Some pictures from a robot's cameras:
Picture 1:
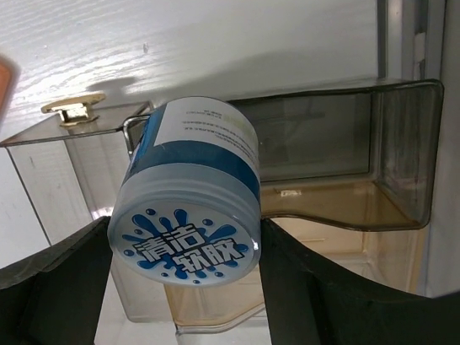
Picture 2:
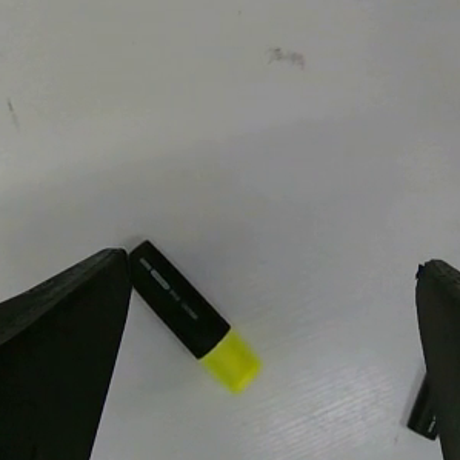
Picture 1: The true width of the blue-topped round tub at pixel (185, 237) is 57 mm.
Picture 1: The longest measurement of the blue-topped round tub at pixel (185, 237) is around 86 mm.
